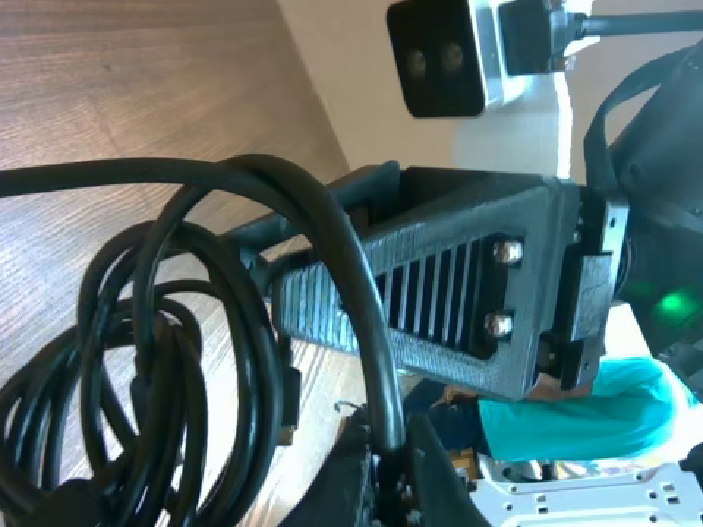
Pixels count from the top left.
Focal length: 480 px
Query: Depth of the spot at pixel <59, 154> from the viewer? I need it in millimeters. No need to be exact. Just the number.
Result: 332
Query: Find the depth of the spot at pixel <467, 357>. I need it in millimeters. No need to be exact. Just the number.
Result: 127
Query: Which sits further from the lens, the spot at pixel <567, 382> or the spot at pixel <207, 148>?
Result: spot at pixel <207, 148>
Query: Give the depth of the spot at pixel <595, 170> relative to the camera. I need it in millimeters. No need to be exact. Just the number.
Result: 178
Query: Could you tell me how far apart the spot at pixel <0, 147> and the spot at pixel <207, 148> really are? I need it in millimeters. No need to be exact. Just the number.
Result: 201
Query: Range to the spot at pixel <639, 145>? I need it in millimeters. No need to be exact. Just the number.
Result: 190
